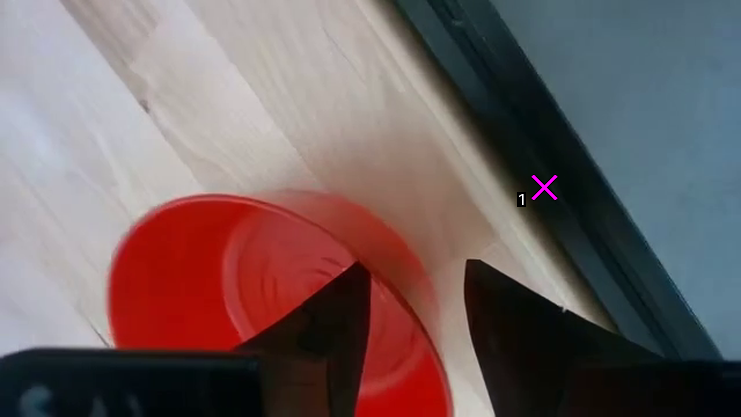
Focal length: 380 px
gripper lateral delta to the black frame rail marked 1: 1.7 inches to the right.
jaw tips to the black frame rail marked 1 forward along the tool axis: 0.7 inches.
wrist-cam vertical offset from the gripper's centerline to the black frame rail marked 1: 0.9 inches up.
